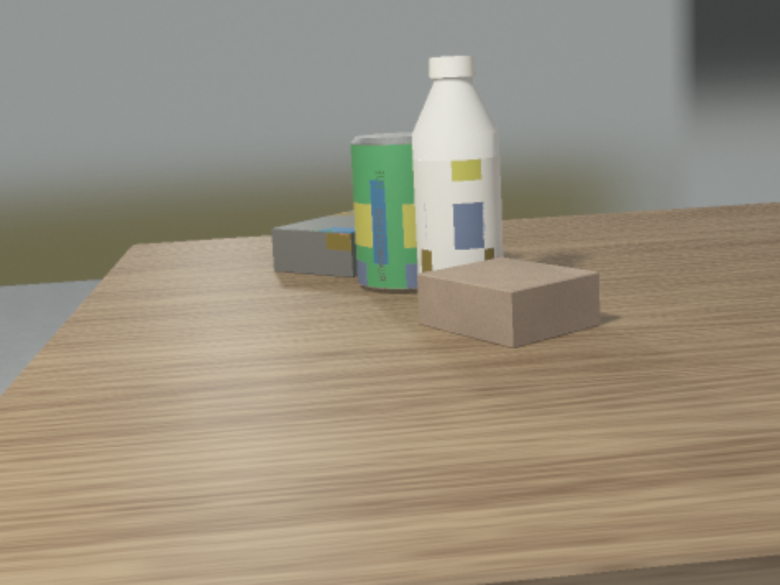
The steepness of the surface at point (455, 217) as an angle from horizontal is 90 degrees.
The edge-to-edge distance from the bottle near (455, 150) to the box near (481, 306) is 0.4 centimetres.
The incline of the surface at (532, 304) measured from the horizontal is 90 degrees.
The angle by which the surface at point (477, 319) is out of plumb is 0 degrees.
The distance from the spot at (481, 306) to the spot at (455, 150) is 11.6 centimetres.
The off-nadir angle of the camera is 78 degrees.
